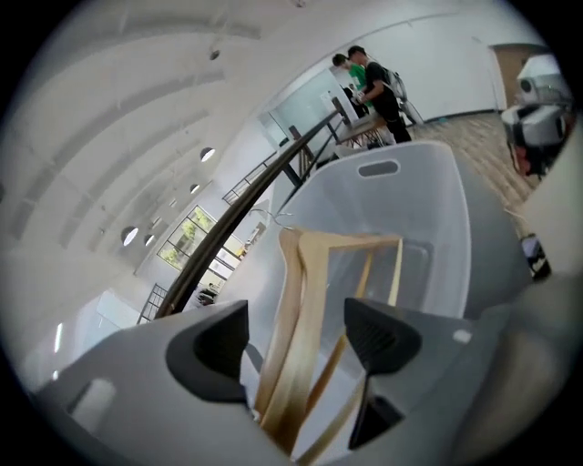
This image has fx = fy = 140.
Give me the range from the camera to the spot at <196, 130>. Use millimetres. ~3366 mm.
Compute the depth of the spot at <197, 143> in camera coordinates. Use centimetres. ~390.5 cm.
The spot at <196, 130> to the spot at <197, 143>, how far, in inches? ~25.0 in.
